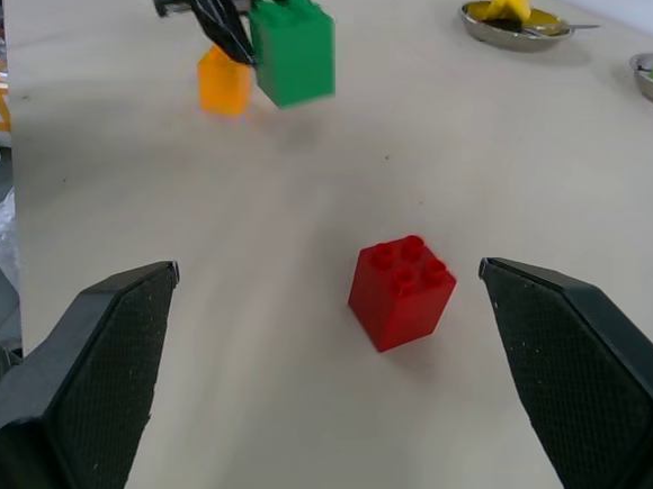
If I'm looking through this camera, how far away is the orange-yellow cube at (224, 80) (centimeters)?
32.7 centimeters.
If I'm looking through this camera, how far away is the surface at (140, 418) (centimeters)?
7.8 centimeters.
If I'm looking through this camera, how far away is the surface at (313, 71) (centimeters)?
22.8 centimeters.
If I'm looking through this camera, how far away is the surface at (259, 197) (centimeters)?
27.7 centimeters.
